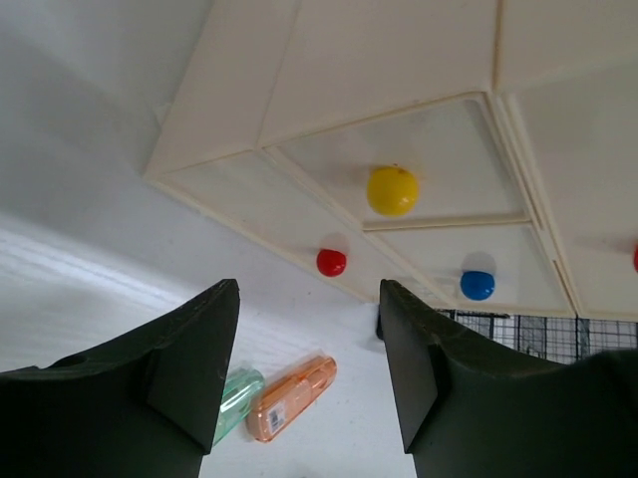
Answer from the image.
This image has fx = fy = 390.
Q1. How far does point (349, 205) lie from the point of view of this shot?
A1. Approx. 17.1 cm

Q2. Estimate how far from the lens point (540, 47) is.
A2. Approx. 8.7 cm

Q3. Is point (139, 229) nearer to the point the photo was taken from than point (380, 78)?
A3. No

Q4. If I drew a straight line from point (349, 205) to point (436, 261), how long would it be?
A4. Approx. 7.2 cm

